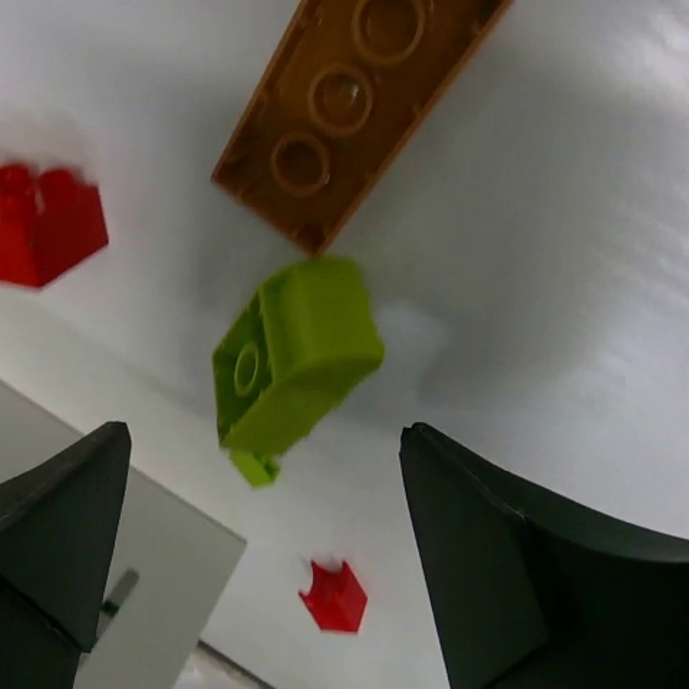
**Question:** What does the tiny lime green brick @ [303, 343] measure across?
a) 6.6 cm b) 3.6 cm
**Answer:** b) 3.6 cm

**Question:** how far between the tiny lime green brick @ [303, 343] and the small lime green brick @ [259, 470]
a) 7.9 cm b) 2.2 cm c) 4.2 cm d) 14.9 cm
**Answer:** a) 7.9 cm

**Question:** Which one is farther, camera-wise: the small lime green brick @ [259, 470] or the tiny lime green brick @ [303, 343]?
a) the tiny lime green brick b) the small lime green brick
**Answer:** b) the small lime green brick

